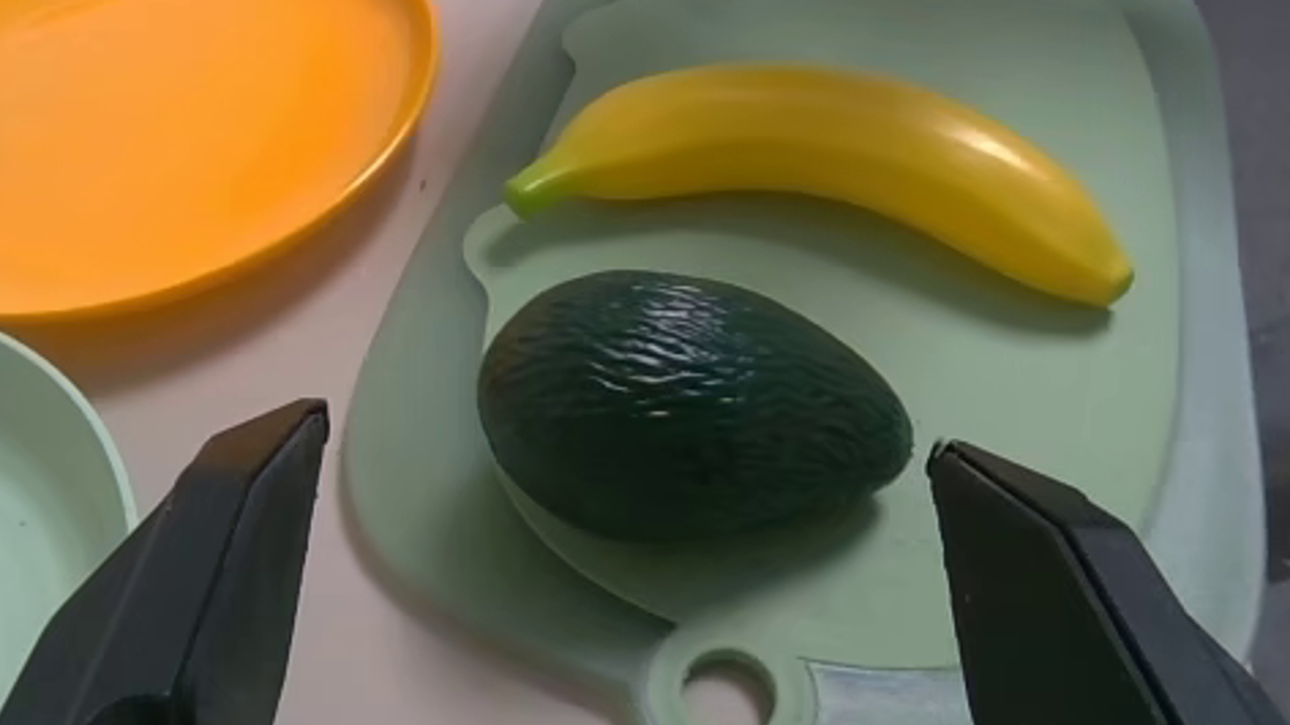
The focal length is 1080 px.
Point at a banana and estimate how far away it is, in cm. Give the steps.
Position in the image: (895, 151)
Endpoints: (569, 125), (1097, 207)
Size in the image = √((1097 − 569)² + (207 − 125)²) = 534 px
Real size ≈ 13.8 cm
Distance = focal length × real size / size in the image = 1080 × 13.8 / 534 = 27.9 cm
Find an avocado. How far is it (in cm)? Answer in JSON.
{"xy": [664, 410], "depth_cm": 20.2}
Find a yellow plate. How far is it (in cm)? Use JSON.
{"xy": [113, 99], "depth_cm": 35.3}
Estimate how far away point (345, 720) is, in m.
0.23
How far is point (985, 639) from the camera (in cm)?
11.1
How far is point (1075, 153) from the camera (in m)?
0.31
